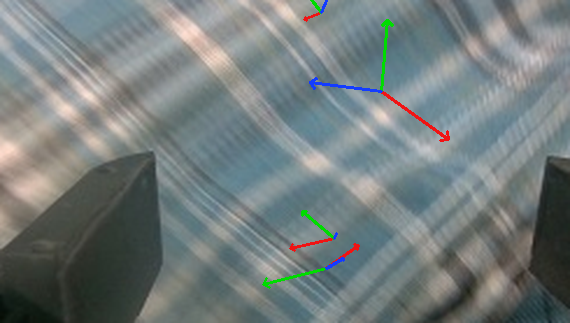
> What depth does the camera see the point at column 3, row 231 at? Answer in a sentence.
As far as I can tell, the point at column 3, row 231 is 4.4 in from the camera.
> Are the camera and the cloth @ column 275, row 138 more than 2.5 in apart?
Yep
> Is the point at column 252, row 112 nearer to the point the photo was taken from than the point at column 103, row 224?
Nope
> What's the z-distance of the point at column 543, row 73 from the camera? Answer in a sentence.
The camera is separated from the point at column 543, row 73 by 5.5 in.
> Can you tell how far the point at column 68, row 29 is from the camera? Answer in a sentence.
The range from the camera to the point at column 68, row 29 is 5.2 in.
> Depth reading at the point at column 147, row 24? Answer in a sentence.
The point at column 147, row 24 has a depth from the camera of 5.1 in.
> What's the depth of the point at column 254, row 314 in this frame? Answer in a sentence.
The point at column 254, row 314 lies at roughly 4.2 in from the camera.
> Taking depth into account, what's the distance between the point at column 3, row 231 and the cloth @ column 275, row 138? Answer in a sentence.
The cloth @ column 275, row 138 lies at a distance from the point at column 3, row 231 of about 2.5 in.
